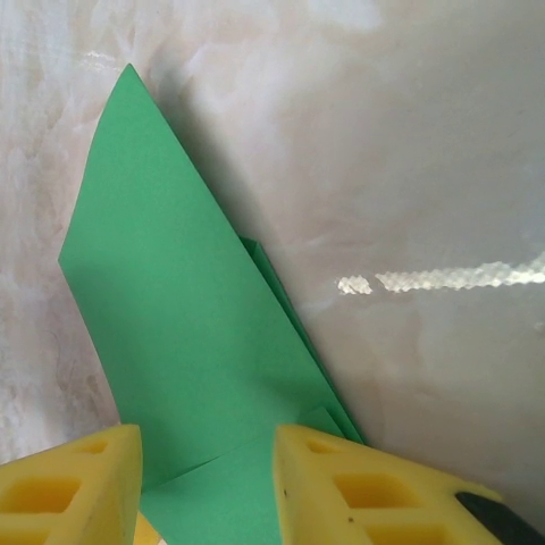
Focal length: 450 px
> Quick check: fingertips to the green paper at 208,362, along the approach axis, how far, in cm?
Approximately 2.5 centimetres
